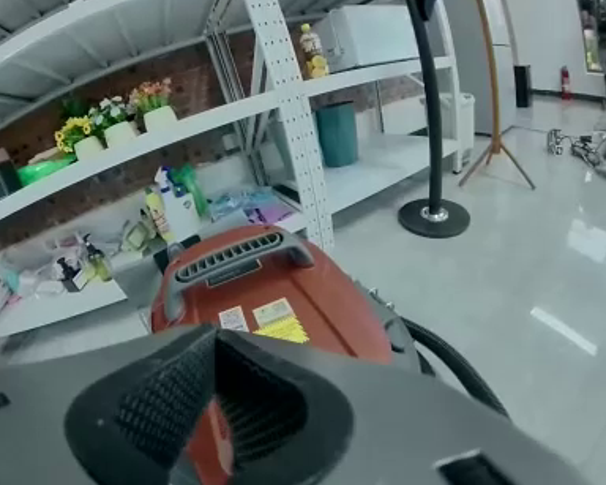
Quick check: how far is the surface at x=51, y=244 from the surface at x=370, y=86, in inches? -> The distance is about 84.6 inches.
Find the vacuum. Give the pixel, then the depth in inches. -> x=259, y=281, 9.0 inches
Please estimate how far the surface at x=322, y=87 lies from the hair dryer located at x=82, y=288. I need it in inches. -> I can't tell, because I don't see any hair dryer.
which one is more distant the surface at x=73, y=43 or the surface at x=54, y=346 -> That's the surface at x=54, y=346.
